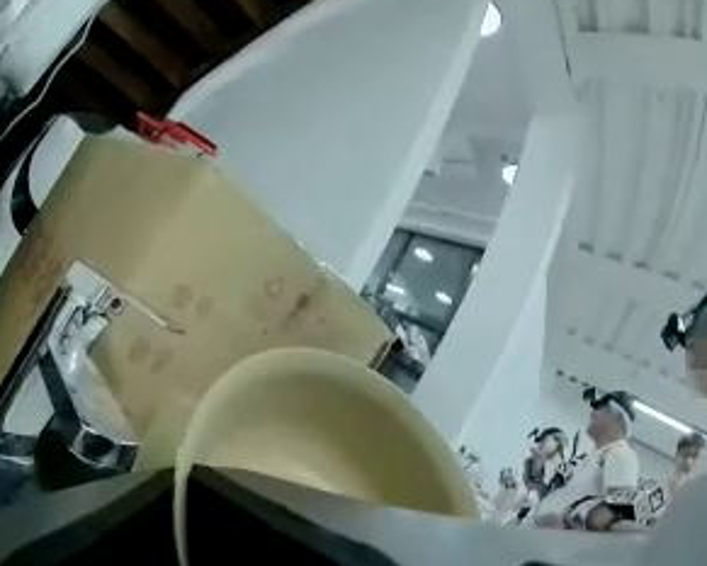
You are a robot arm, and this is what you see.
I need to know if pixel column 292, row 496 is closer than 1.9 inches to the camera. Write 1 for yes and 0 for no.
0

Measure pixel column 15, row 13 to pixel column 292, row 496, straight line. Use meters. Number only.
0.588

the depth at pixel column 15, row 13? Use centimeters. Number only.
26.3

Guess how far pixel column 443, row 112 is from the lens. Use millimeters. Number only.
1071

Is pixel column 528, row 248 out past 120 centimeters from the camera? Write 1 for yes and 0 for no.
1

